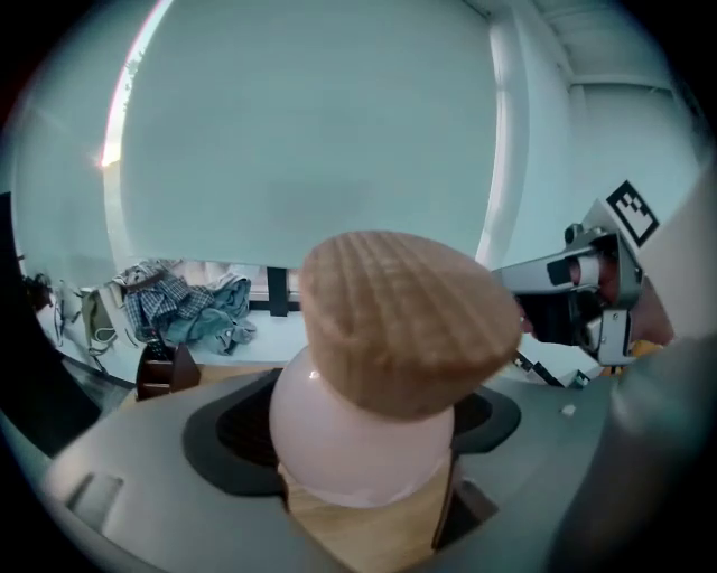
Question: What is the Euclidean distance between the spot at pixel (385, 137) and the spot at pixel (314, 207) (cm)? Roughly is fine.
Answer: 36

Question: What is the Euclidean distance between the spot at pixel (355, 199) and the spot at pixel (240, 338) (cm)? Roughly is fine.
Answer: 63

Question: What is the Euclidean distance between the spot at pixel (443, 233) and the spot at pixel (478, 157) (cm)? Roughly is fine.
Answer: 41

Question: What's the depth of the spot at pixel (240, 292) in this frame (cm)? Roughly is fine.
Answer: 62

